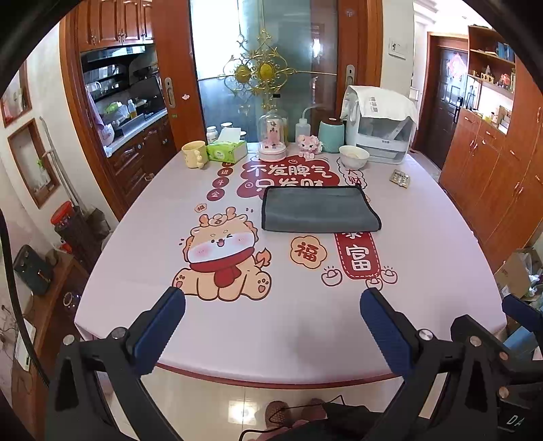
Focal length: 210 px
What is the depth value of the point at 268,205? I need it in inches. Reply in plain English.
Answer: About 21.3 inches from the camera.
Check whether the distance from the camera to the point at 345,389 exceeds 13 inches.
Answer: Yes
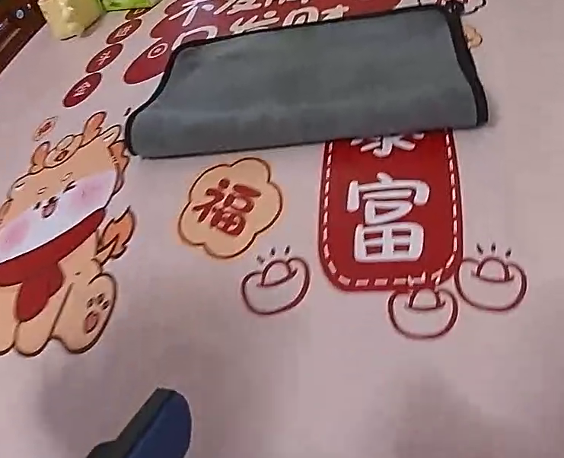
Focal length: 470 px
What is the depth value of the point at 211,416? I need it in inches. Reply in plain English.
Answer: About 9.9 inches from the camera.
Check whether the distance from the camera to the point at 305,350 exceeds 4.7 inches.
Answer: Yes
